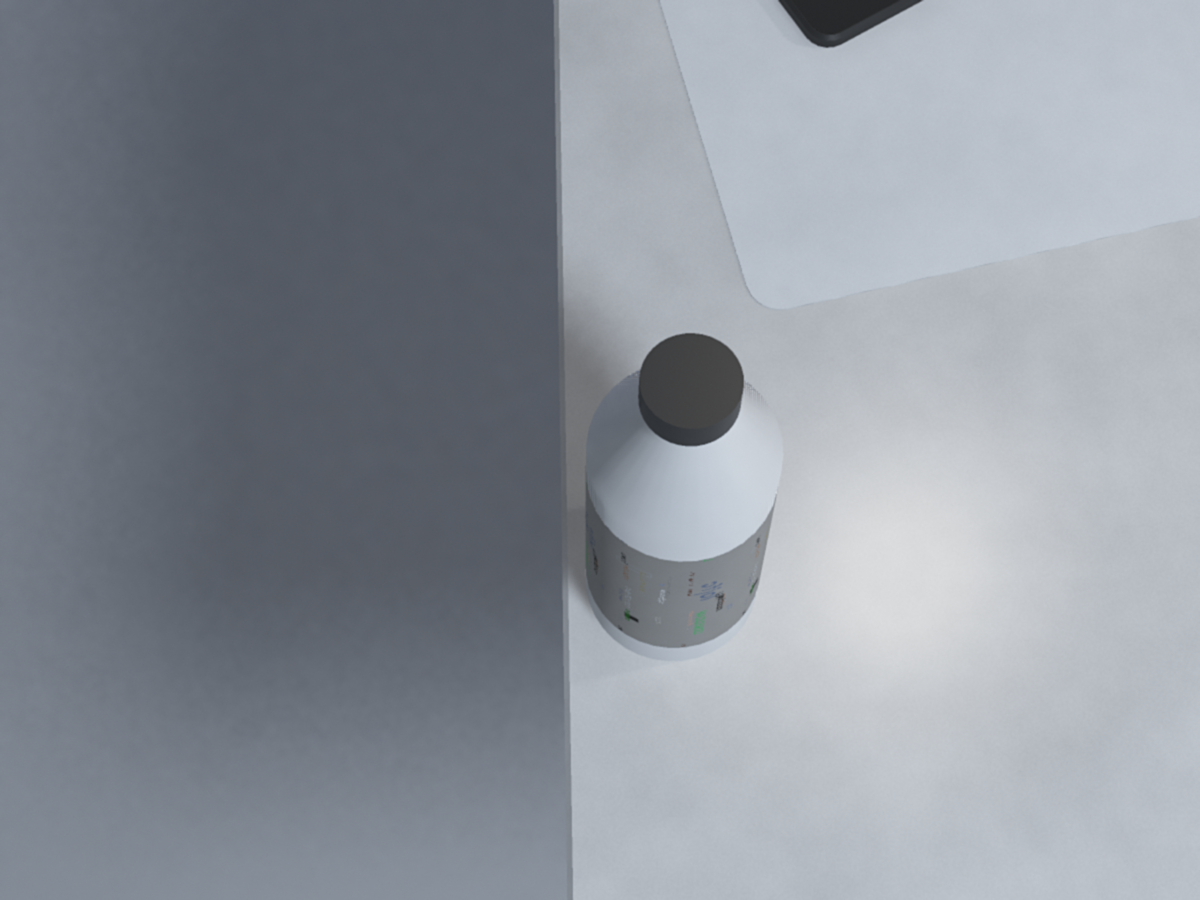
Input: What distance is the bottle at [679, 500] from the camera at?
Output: I'd say 711 mm.
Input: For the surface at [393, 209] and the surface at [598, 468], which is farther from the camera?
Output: Looks like the surface at [393, 209].
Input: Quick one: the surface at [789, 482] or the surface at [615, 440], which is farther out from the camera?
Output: Farther: the surface at [789, 482]
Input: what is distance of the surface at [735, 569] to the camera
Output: The depth is 759 mm.
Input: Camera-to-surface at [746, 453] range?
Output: About 711 mm.
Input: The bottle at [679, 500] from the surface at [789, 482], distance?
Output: My estimate is 151 mm.
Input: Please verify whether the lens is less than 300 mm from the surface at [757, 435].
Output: Nope
